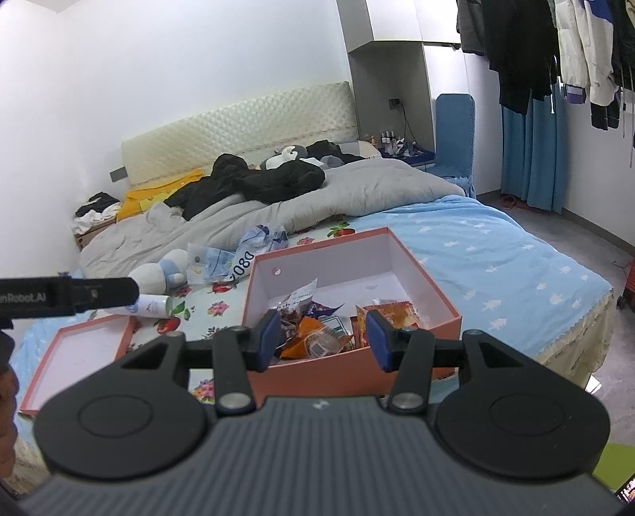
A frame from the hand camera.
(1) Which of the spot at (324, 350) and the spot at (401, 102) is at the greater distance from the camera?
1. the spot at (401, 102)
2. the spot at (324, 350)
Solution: 1
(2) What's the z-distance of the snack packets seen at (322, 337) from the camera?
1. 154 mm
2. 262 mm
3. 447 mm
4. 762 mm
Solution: 3
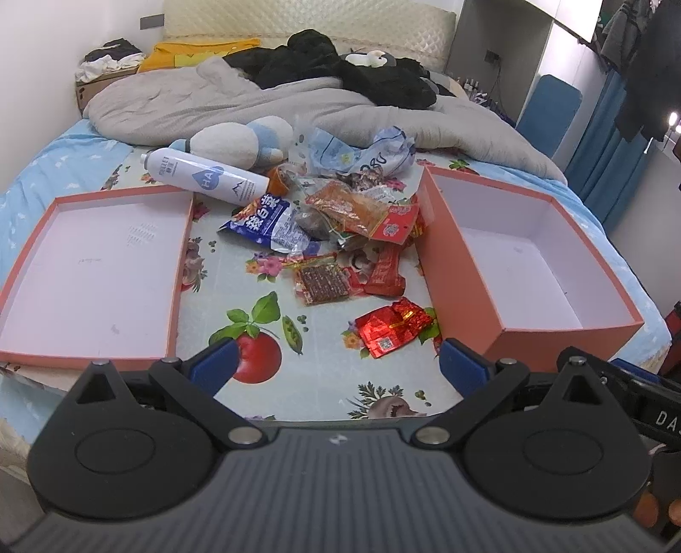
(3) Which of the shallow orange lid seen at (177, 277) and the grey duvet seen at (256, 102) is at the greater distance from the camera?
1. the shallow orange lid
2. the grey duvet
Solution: 2
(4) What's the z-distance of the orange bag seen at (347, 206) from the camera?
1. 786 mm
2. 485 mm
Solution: 2
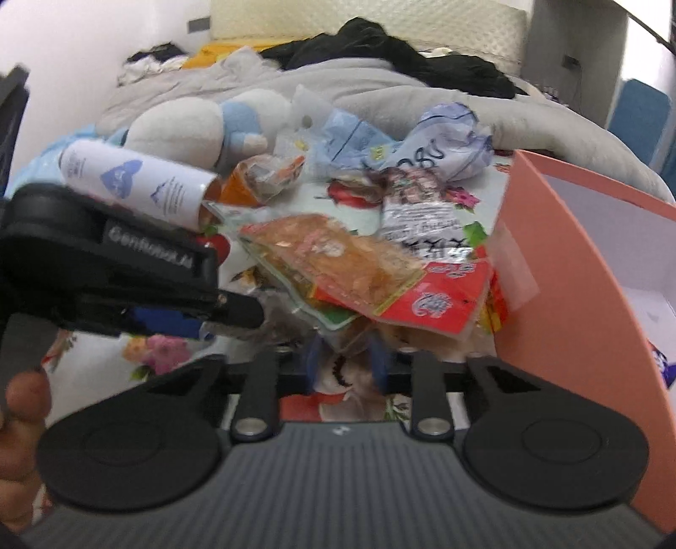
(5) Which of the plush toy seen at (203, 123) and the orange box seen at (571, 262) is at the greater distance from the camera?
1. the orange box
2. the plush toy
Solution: 2
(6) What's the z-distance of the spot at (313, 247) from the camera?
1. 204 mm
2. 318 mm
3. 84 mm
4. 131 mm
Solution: 1
